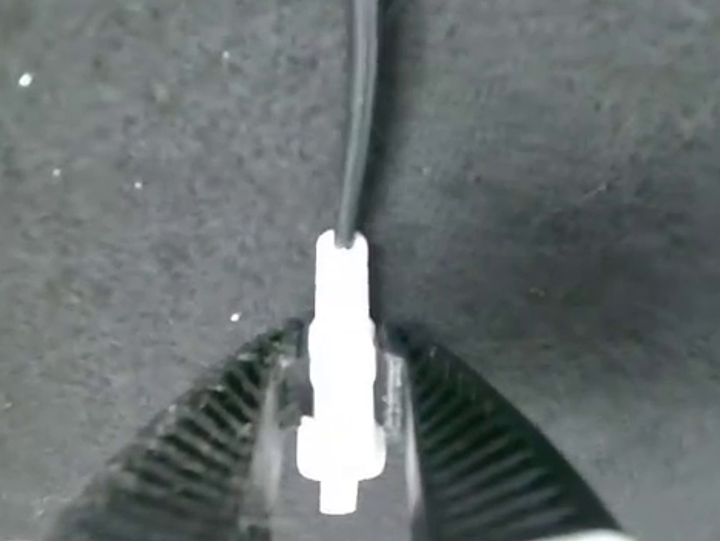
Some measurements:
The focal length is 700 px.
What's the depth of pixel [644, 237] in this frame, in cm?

The camera sees pixel [644, 237] at a depth of 9.9 centimetres.

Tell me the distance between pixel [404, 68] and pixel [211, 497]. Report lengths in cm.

The segment joining pixel [404, 68] and pixel [211, 497] has a length of 5.9 centimetres.

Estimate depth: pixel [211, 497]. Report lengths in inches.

Pixel [211, 497] appears at a camera distance of 3.5 inches.

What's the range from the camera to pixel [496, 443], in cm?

Along the camera's viewing axis, pixel [496, 443] is 9.7 centimetres out.

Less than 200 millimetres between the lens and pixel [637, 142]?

Yes

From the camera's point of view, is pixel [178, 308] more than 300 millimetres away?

No

